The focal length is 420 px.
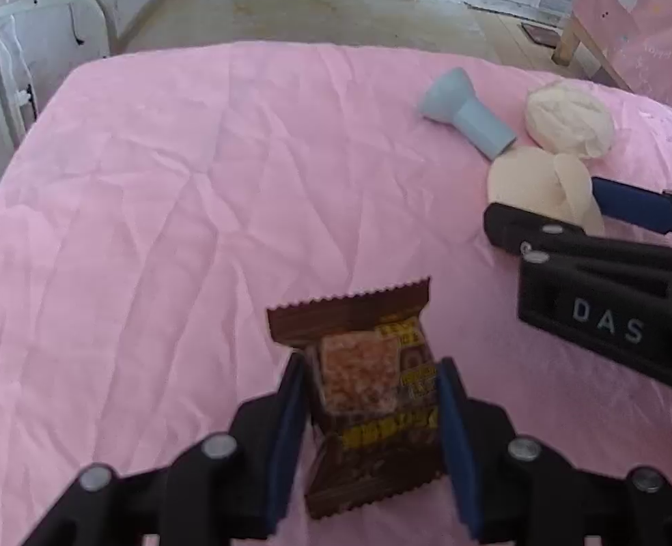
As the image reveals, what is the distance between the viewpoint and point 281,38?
1.64 metres

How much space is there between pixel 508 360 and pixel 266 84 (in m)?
0.18

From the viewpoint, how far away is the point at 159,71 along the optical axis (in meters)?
0.22

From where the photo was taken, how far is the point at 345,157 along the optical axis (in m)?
0.19

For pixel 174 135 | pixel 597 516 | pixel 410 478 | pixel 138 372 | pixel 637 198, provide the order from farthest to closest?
pixel 174 135 > pixel 637 198 > pixel 138 372 > pixel 410 478 > pixel 597 516

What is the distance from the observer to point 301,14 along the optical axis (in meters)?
1.79

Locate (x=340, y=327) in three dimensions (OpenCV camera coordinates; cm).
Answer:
(0.1, 1.4, 10.9)

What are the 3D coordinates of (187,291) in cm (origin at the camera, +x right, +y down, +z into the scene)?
(-5.4, 0.7, 14.7)

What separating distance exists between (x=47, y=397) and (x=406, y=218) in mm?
157

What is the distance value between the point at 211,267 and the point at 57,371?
72 millimetres

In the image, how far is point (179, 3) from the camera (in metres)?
1.85

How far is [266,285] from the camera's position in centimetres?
15.1

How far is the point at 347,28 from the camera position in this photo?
172.8 cm

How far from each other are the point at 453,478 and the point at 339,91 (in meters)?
0.20

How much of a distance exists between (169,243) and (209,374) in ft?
0.19

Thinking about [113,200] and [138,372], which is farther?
[113,200]

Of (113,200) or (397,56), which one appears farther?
(397,56)

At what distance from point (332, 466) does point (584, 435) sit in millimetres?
93

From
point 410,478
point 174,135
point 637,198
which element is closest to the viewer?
point 410,478

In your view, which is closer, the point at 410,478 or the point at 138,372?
the point at 410,478

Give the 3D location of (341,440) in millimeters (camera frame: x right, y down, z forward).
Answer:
(1, 42, 100)

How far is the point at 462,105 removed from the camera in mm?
189

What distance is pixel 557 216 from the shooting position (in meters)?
0.16
